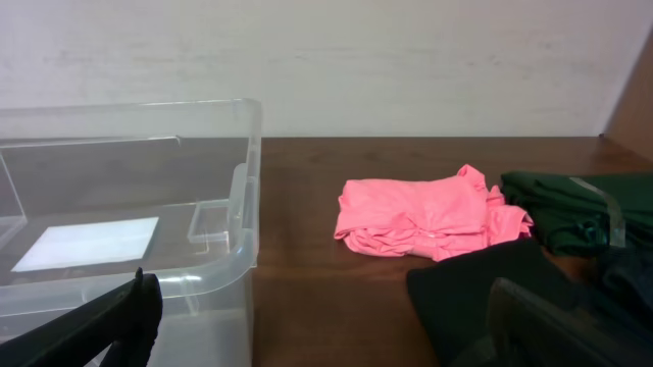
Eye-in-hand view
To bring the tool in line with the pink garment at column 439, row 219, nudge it right.
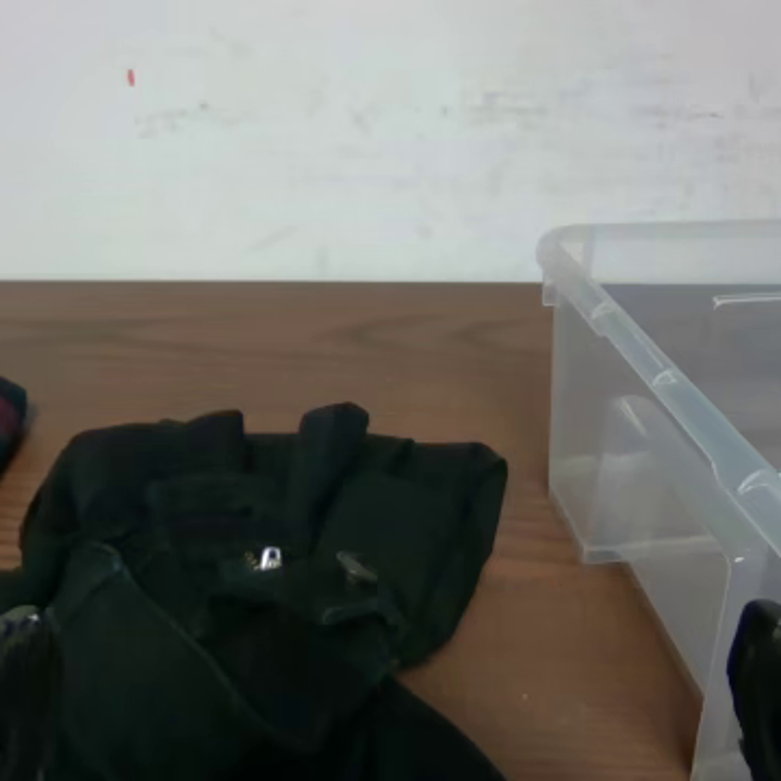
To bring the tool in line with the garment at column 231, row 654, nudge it left.
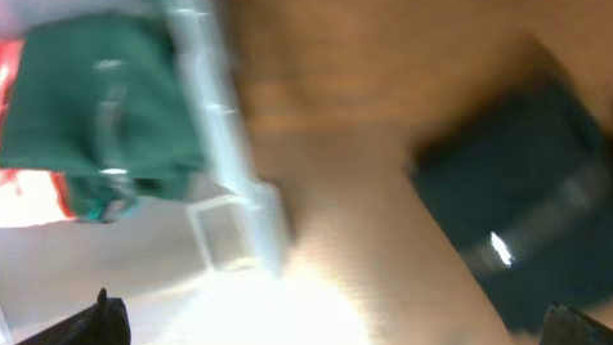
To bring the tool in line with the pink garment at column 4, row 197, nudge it left.
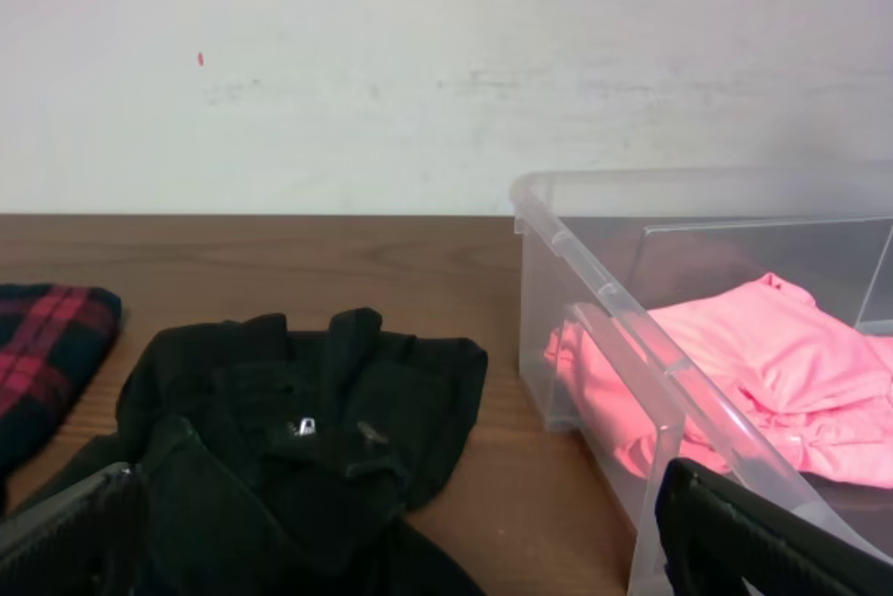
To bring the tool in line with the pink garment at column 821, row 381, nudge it right.
